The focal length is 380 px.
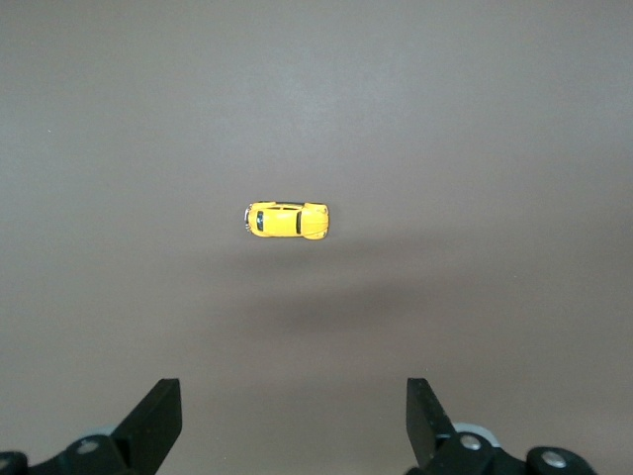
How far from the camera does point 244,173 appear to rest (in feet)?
1.662

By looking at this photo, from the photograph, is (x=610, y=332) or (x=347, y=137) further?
(x=610, y=332)

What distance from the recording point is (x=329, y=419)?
1.907 ft

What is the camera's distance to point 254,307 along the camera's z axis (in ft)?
1.791

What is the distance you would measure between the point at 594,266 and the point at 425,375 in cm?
28.0

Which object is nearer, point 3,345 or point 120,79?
point 120,79

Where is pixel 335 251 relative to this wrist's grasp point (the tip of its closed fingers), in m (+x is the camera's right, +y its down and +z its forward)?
(0.033, -0.048, 0.363)

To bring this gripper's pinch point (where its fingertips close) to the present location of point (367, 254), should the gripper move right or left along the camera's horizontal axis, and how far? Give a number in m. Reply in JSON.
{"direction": "right", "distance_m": 0.076}

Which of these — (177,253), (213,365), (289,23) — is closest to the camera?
(289,23)

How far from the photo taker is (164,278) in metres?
0.538

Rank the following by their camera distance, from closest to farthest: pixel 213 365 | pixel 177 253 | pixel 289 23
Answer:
pixel 289 23 → pixel 177 253 → pixel 213 365

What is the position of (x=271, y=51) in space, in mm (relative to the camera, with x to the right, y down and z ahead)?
(-60, -236, 474)

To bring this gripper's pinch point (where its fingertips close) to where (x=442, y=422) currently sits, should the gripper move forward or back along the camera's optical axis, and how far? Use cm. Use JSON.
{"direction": "back", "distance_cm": 4.8}

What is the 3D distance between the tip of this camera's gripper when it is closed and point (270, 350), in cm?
41.1

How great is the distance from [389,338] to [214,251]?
27.8 cm

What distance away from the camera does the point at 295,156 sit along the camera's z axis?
1.645 ft

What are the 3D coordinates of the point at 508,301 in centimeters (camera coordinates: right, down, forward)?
(26.8, 8.4, 53.9)

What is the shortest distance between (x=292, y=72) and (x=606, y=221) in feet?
1.517

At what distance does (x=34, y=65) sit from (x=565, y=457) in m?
0.633

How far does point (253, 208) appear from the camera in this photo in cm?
49.8

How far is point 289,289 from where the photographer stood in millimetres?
540

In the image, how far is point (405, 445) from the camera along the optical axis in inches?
23.19

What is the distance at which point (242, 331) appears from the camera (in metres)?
0.553

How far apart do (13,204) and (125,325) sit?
0.725 feet

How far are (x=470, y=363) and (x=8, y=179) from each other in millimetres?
692

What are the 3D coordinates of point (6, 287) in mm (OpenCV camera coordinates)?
(-446, 65, 542)

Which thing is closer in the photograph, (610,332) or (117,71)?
(117,71)
